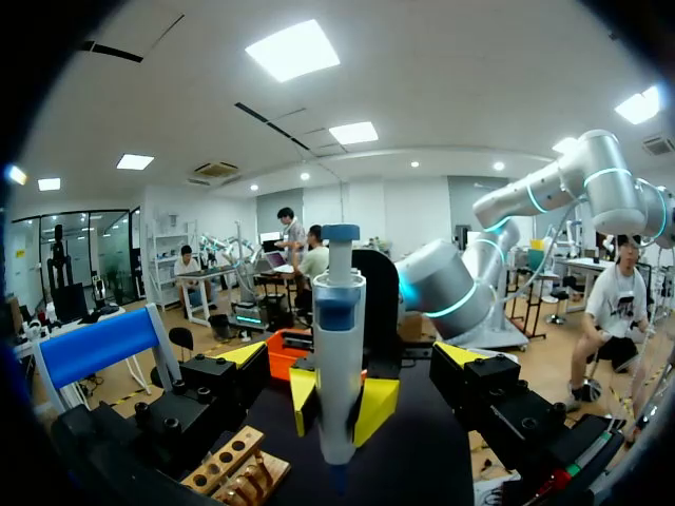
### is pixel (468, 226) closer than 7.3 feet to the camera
no

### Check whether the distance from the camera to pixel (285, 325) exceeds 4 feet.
yes

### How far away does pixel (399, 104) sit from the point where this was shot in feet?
6.7 feet

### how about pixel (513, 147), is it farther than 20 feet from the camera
no

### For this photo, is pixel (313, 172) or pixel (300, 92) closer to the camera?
pixel (300, 92)

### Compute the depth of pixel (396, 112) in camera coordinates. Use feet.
7.4 feet

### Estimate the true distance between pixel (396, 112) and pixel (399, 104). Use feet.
0.6 feet

